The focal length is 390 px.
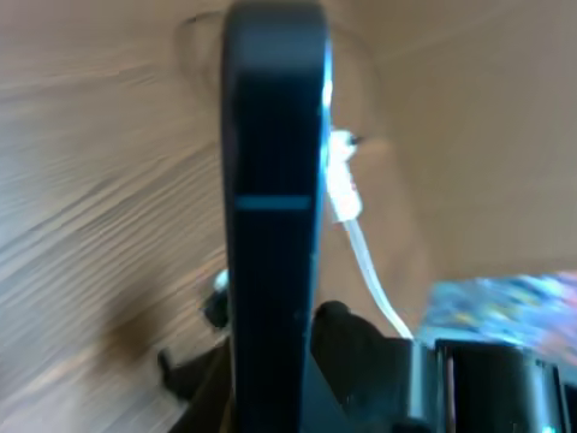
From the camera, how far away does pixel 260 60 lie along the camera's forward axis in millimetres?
41

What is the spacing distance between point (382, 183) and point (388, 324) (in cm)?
30.4

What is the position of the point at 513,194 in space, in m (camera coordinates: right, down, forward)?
(0.514, -0.051, 0.908)

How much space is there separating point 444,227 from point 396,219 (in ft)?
0.61

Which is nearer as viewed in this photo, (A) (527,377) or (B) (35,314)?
(A) (527,377)

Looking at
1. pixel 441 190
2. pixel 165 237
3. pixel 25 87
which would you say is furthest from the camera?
pixel 441 190

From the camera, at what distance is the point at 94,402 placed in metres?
0.32

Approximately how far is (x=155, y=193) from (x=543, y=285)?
974 millimetres

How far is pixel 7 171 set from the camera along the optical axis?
0.30m

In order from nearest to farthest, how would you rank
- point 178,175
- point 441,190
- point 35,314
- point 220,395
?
point 220,395
point 35,314
point 178,175
point 441,190

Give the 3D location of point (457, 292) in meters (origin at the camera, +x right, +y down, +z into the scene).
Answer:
(0.463, 0.210, 1.089)

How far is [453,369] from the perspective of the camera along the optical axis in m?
0.24

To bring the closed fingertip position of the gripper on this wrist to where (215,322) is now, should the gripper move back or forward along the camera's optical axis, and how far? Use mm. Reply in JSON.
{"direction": "forward", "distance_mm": 178}

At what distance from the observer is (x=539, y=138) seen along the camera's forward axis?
84.6 centimetres

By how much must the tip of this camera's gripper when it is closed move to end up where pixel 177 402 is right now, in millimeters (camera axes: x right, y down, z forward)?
(-105, 149, 284)

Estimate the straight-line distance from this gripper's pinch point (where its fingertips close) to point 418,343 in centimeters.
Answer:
12.3

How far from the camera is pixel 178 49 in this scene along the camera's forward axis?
46.4cm

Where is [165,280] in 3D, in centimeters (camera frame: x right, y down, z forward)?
(-12.6, 6.5, 39.3)

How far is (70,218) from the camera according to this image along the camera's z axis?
329 mm

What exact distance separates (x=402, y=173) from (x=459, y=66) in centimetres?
26.9

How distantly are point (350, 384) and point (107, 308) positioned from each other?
0.799 ft

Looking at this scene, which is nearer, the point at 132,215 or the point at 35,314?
the point at 35,314

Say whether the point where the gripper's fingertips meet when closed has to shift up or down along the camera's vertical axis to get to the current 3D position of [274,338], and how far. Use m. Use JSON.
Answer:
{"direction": "up", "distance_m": 0.016}

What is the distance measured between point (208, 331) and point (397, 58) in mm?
784

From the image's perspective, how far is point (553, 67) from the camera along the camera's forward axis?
789 millimetres

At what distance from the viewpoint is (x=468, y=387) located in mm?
229

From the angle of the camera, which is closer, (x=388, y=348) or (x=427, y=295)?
(x=388, y=348)
